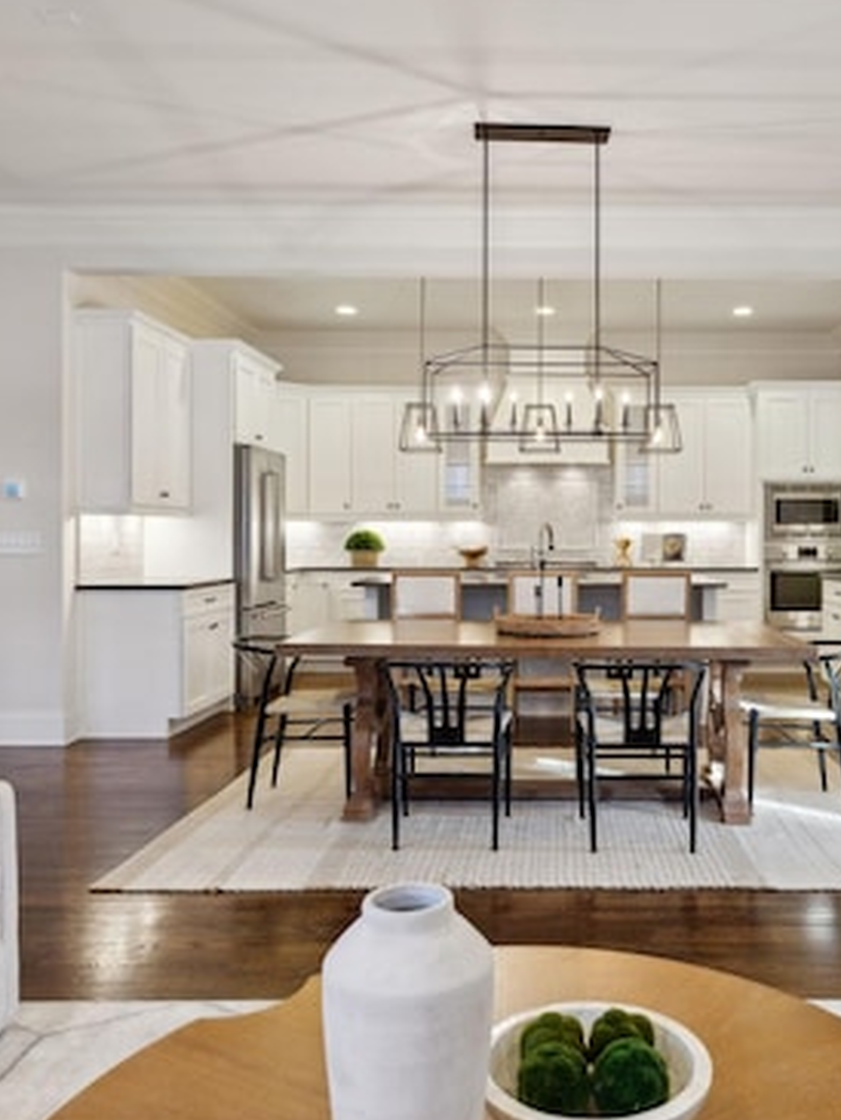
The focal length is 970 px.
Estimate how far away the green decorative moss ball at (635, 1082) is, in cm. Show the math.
Endpoints: (590, 1078), (670, 1078)
Actual size ≈ 9.4 cm
Size in the image = 670 - 590 = 80 px
Distance = focal length * actual size / size in the image = 970 * 9.4 / 80 = 114.0 cm
